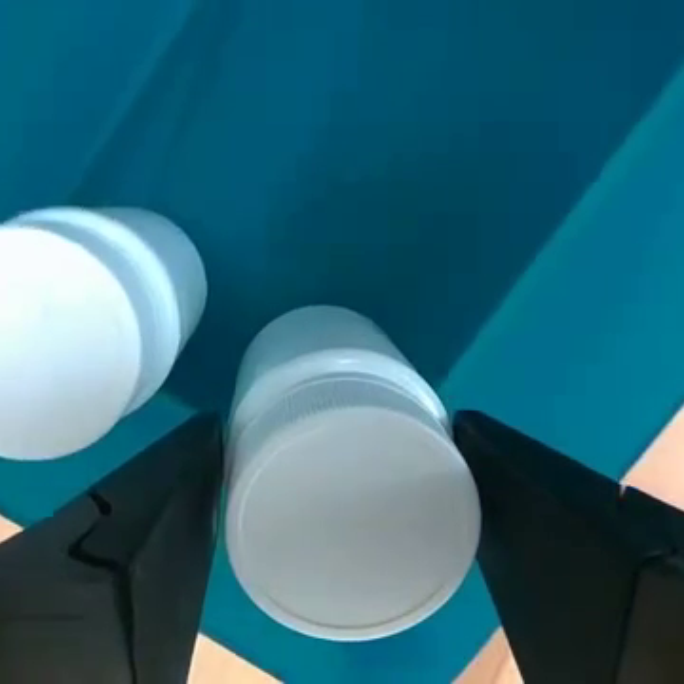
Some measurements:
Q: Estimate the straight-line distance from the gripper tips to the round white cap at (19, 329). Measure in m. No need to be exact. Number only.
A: 0.06
